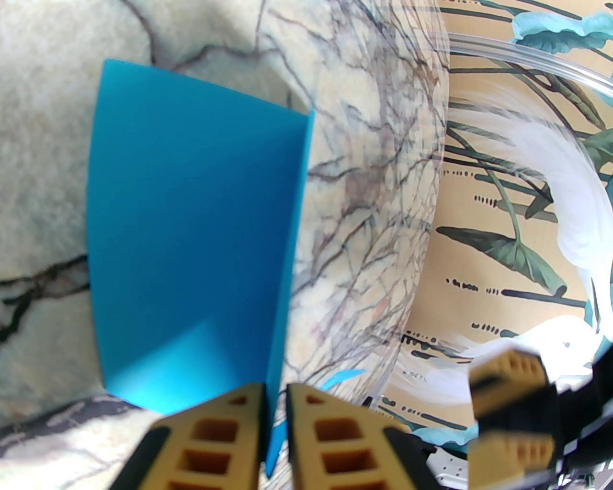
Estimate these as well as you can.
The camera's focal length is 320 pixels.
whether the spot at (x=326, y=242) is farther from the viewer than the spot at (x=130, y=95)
yes
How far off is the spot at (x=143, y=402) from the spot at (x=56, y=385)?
3.7 cm
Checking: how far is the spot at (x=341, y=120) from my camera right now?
16.5 cm
